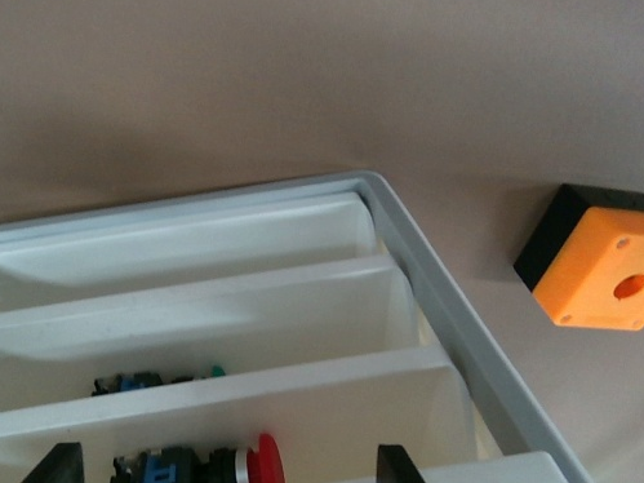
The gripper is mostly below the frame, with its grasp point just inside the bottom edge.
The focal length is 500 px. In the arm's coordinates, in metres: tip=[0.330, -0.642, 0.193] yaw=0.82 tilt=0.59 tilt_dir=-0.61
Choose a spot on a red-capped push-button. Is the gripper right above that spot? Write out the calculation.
Red-capped push-button: at (200, 472)
Spot straight below the gripper: (214, 182)
Error right in the picture ≈ -0.015 m
Error up in the picture ≈ -0.058 m
Picture right, in the arm's axes = (cos(yaw), sin(yaw)) = (cos(0.82), sin(0.82)) = (0.682, 0.731)
Picture up, in the arm's axes = (-sin(yaw), cos(yaw)) = (-0.731, 0.682)
Move = error right × picture right + error up × picture up = -0.015 × (0.682, 0.731) + (-0.058) × (-0.731, 0.682) = (0.032, -0.051) m
Target = tip + move = (0.330, -0.642) + (0.032, -0.051) = (0.362, -0.693) m
Length of the move = √(0.032² + (-0.051)²) = 0.060 m
Lined up (within 0.02 m)? 0.060 ≥ 0.02, so no
